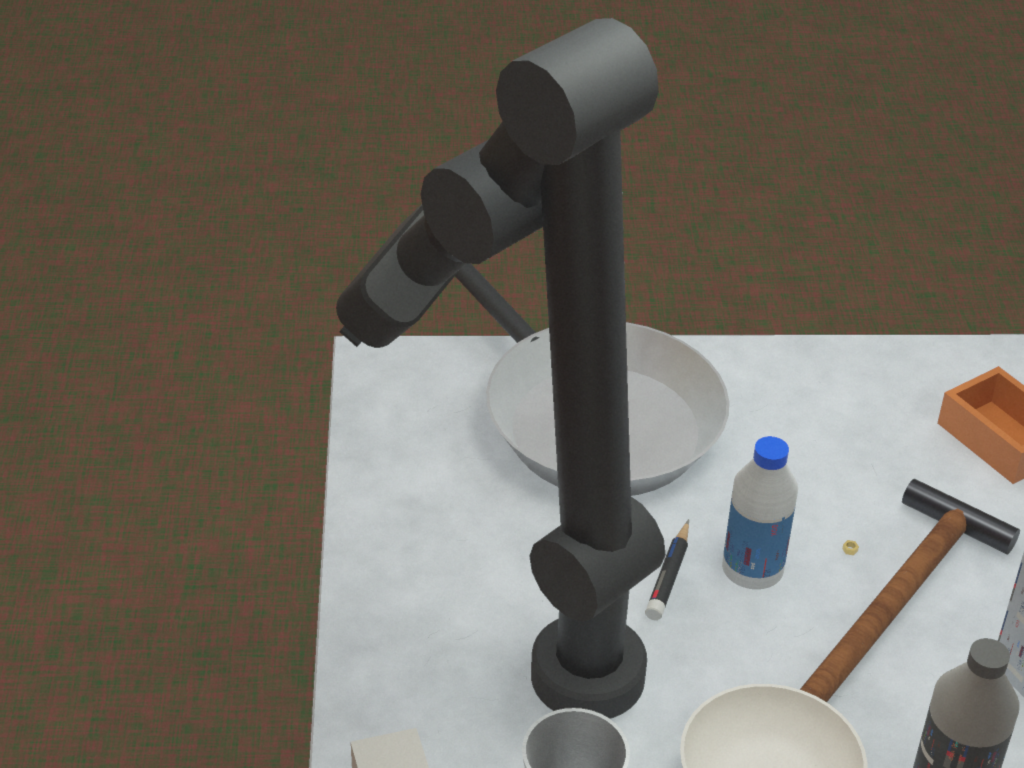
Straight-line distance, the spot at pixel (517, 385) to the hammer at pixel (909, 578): forty-four centimetres.
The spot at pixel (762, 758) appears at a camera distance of one hundred fifty-six centimetres.
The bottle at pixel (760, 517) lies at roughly one hundred sixty-five centimetres from the camera.
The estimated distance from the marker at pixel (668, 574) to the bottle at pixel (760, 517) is eleven centimetres.
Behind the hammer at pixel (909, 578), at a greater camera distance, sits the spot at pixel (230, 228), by one hundred forty-nine centimetres.
